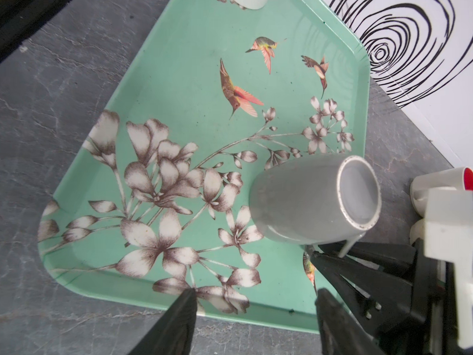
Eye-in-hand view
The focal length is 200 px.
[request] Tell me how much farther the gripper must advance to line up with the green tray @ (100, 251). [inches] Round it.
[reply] I'd say 2 inches.
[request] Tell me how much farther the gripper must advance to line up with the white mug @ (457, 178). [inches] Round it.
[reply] I'd say 10 inches.
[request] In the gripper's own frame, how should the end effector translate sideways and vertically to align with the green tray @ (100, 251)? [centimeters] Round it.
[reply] It's 12 centimeters left and 2 centimeters down in the gripper's frame.
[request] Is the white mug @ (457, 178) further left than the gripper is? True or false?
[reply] False
